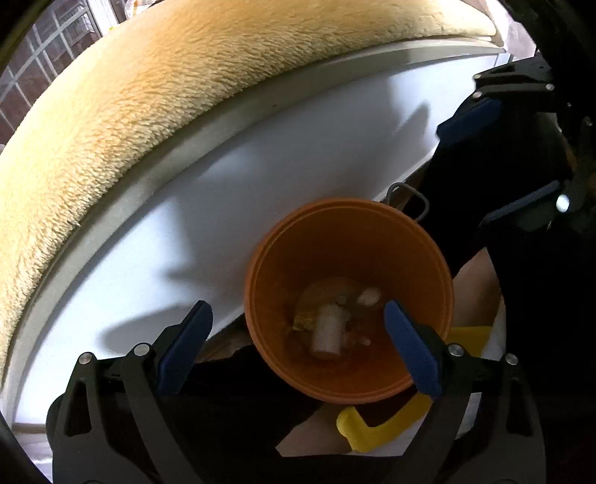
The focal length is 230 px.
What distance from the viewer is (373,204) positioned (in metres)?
0.271

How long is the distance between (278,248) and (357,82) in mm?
211

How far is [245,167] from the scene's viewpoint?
0.568 feet

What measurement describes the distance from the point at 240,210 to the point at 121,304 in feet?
0.512

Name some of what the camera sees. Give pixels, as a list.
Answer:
- orange bin (291, 357)

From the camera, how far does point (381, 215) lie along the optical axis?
0.904 feet

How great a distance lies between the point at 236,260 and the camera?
27.1cm

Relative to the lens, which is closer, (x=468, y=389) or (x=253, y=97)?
(x=468, y=389)

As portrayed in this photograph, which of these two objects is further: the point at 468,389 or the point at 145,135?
the point at 145,135

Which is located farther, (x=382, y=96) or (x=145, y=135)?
(x=382, y=96)

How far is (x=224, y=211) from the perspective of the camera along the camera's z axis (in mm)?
196

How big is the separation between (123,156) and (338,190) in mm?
291

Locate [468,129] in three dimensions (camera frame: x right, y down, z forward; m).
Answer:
(0.120, -0.080, 0.115)

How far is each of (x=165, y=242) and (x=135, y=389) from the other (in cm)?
14.4

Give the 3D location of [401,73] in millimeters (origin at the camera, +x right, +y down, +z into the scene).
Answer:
(117, -194, 192)

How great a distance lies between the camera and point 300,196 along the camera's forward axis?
26.7 cm

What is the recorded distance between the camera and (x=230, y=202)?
0.628 ft

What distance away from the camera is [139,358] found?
0.187 feet
